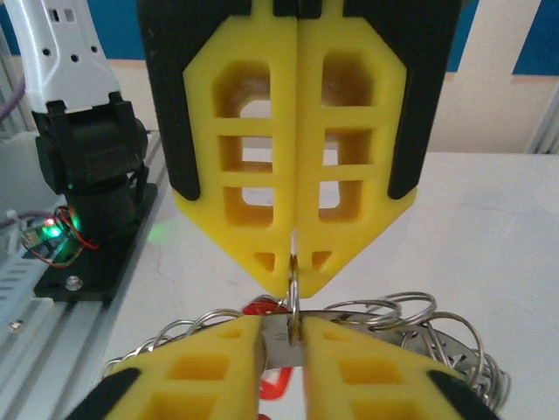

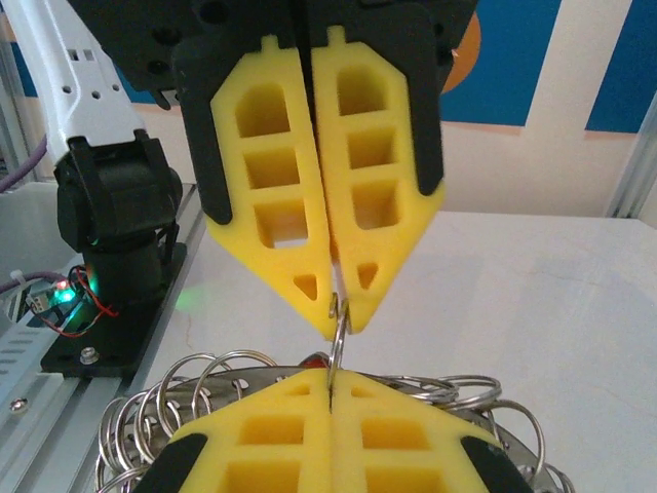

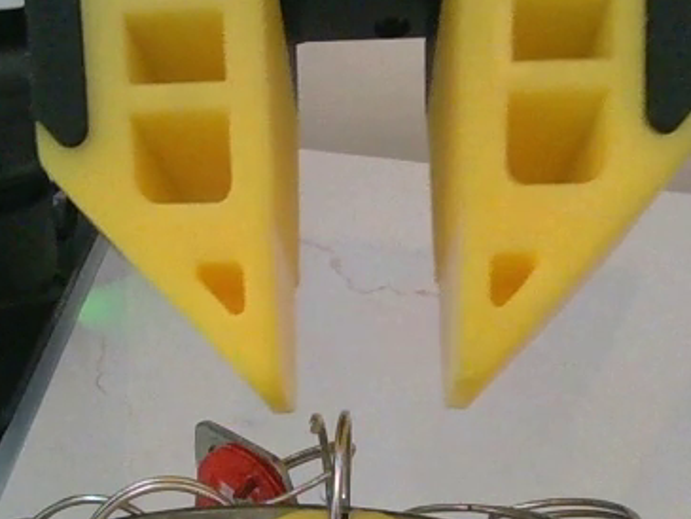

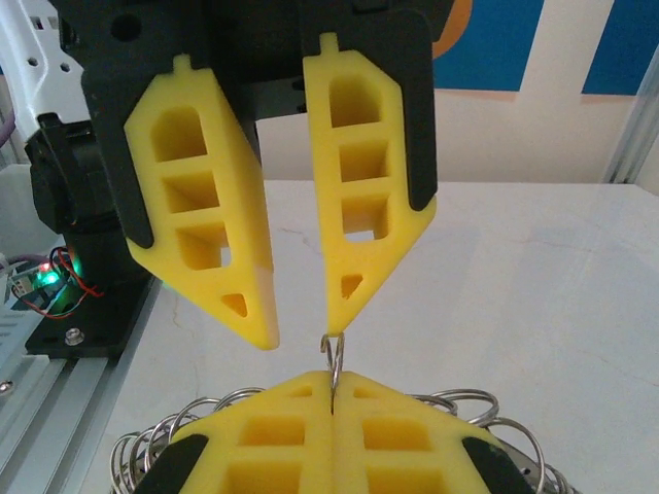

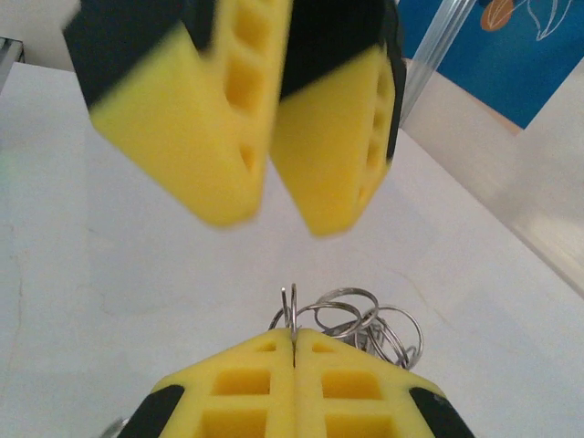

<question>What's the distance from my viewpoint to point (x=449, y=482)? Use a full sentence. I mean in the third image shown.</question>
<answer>The camera sees point (x=449, y=482) at a depth of 32.8 centimeters.</answer>
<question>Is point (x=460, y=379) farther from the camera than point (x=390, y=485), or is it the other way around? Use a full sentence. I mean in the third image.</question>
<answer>Depth comparison of point (x=460, y=379) and point (x=390, y=485): the farther is point (x=390, y=485).</answer>
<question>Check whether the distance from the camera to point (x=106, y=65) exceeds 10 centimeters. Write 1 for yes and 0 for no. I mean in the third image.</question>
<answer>0</answer>
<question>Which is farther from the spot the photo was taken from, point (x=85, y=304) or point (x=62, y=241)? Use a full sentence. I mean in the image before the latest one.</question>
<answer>Between point (x=85, y=304) and point (x=62, y=241), the greater distance from the camera belongs to point (x=62, y=241).</answer>
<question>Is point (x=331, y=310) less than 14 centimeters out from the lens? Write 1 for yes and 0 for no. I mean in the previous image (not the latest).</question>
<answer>1</answer>
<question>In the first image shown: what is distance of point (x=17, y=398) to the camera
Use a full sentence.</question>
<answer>From where the picture was taken, point (x=17, y=398) is about 23.1 centimeters away.</answer>
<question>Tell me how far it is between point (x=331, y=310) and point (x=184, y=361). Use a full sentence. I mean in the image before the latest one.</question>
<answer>The direct distance between point (x=331, y=310) and point (x=184, y=361) works out to 25.0 centimeters.</answer>
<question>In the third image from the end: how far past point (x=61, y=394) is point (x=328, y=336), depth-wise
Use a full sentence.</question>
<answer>The depth gap between point (x=61, y=394) and the farther point (x=328, y=336) is 6.8 centimeters.</answer>
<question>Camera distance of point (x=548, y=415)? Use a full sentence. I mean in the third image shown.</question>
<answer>Point (x=548, y=415) is at a depth of 37.6 centimeters.</answer>
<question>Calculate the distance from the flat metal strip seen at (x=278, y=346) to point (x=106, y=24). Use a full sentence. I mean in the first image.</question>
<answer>The flat metal strip seen at (x=278, y=346) and point (x=106, y=24) sit about 61.0 centimeters from each other.</answer>
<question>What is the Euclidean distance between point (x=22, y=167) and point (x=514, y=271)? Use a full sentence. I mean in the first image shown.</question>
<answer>The direct distance between point (x=22, y=167) and point (x=514, y=271) works out to 66.0 centimeters.</answer>
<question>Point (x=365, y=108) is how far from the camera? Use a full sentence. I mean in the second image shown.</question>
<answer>From the lens, point (x=365, y=108) is about 9.1 centimeters away.</answer>
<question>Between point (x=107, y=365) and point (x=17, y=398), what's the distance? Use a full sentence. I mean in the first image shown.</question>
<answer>Taking depth into account, point (x=107, y=365) and point (x=17, y=398) are 5.6 centimeters apart.</answer>
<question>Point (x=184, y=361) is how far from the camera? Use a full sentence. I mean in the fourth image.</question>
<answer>From the lens, point (x=184, y=361) is about 30.3 centimeters away.</answer>
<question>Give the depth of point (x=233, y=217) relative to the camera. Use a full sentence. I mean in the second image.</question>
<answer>Point (x=233, y=217) appears at a camera distance of 8.6 centimeters.</answer>
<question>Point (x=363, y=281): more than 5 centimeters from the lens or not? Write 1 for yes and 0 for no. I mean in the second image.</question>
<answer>1</answer>
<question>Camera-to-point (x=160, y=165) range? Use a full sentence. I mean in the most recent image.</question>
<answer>Along the camera's viewing axis, point (x=160, y=165) is 7.5 centimeters out.</answer>
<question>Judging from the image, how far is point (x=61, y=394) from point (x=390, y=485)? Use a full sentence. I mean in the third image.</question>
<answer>The real-world distance between point (x=61, y=394) and point (x=390, y=485) is approximately 15.7 centimeters.</answer>
